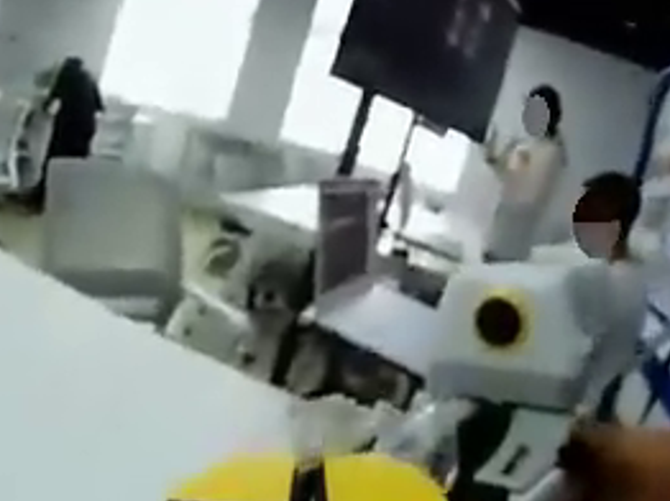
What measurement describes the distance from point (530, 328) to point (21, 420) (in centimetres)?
62.4

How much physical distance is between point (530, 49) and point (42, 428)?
467.4 cm

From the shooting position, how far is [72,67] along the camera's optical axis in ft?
11.49

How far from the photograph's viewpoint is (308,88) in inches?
189.65

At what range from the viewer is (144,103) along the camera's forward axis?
16.881 ft

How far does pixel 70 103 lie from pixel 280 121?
198.3cm

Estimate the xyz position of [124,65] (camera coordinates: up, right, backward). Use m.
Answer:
(1.907, -2.202, -5.118)

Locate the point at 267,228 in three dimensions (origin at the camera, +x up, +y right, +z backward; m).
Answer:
(0.090, -0.286, -2.283)

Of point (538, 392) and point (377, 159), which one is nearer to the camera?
point (538, 392)

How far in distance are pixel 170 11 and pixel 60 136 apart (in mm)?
2158

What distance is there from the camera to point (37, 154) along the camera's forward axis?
3332 mm

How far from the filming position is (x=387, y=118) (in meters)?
4.37

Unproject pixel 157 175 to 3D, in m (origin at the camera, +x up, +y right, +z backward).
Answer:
(0.224, -0.542, -1.582)

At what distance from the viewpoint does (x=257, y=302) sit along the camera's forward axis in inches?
91.01

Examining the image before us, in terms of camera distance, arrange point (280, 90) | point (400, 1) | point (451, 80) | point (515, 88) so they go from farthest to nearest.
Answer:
point (280, 90)
point (515, 88)
point (451, 80)
point (400, 1)

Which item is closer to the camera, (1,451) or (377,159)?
(1,451)

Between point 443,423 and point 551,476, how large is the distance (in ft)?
0.18

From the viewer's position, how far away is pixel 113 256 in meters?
1.50

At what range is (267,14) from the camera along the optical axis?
4.81 metres

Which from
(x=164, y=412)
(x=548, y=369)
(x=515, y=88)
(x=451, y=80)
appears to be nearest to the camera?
(x=548, y=369)

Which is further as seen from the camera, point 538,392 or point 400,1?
point 400,1

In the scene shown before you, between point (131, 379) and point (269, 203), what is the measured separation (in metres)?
1.76

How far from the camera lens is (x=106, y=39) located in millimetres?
5108
